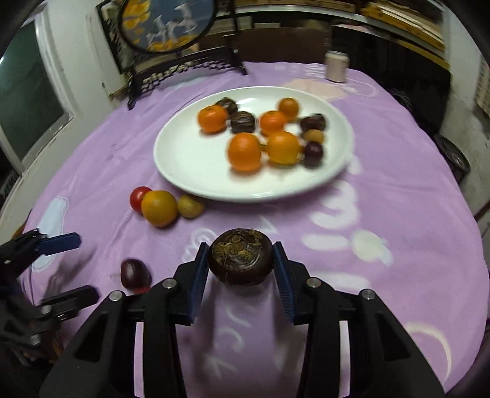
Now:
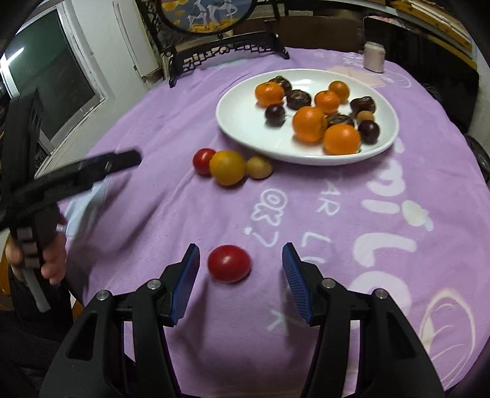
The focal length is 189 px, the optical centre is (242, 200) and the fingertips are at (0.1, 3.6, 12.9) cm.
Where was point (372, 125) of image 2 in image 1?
[317, 147]
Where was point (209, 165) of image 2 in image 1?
[141, 207]
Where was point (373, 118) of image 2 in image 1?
[323, 138]
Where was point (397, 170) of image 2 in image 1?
[349, 195]
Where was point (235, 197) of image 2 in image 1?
[168, 238]
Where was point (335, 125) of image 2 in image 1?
[274, 152]
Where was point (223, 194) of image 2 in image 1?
[156, 235]
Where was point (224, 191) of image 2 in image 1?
[157, 232]
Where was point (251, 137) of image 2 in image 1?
[186, 172]
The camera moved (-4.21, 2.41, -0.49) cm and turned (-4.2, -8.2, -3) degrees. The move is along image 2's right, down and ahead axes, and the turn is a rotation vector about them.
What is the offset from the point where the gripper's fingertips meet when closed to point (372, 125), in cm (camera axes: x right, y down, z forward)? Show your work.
Match in image 1: (317, 147)
Lens distortion: too large to triangulate
Estimated depth ≈ 16.7 cm
Right of the camera ≈ 15.0 cm
Down from the camera ≈ -8.7 cm
From the fingertips = (right, down, depth) - fingertips = (15.0, -8.7, 16.7) - (0.1, 3.6, 12.9) = (14.9, -12.3, 3.8) cm
Between the fingers? no
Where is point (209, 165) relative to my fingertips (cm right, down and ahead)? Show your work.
Match in image 1: (141, 207)
Lens distortion: too large to triangulate
Estimated depth ≈ 18.6 cm
Right of the camera = (x - centre x) * depth / focal length = (209 - 242) * 18.6 / 189 = -3.2 cm
Down from the camera = (y - centre y) * depth / focal length = (165 - 200) * 18.6 / 189 = -3.4 cm
From the fingertips = (right, down, depth) - fingertips = (-3.2, -3.4, 18.6) - (0.1, 3.6, 12.9) = (-3.3, -7.0, 5.7) cm
Between the fingers? no
